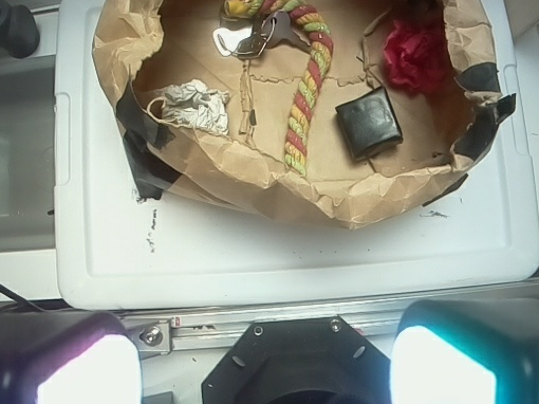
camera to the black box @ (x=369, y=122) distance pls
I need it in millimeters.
The camera is 263 millimeters from the black box @ (x=369, y=122).

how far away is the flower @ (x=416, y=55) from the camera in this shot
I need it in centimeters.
Roughly 25.1 centimeters.

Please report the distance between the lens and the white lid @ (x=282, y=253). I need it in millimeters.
Its depth is about 282 millimeters.

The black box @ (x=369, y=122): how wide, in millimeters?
41 millimeters wide.

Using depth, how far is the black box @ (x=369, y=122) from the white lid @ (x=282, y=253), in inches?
Estimated: 4.8 inches.

